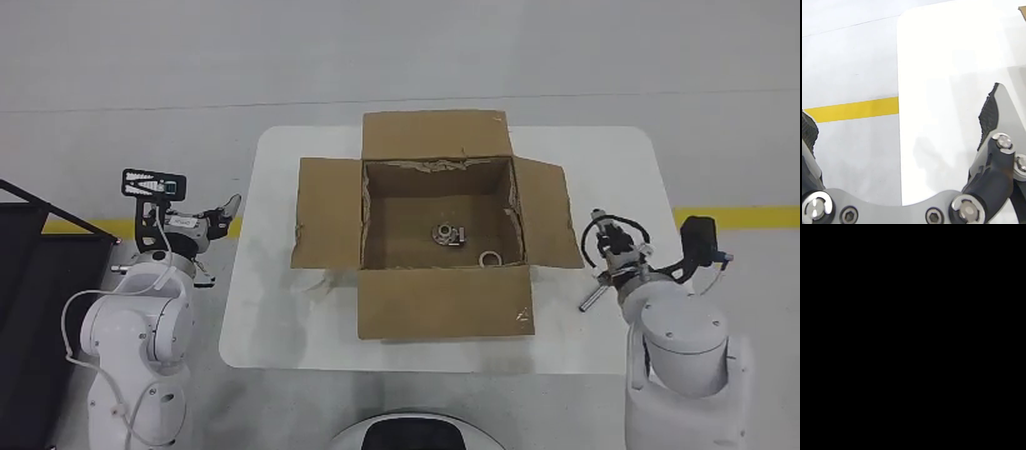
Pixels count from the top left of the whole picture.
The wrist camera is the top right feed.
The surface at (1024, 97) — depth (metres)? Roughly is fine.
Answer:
0.37m
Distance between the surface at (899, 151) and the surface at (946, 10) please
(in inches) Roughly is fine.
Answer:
29in
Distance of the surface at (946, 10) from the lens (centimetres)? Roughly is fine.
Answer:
45cm
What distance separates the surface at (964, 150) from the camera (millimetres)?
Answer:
352mm
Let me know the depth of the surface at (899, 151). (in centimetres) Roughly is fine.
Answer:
103cm
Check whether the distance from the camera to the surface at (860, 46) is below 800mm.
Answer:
No
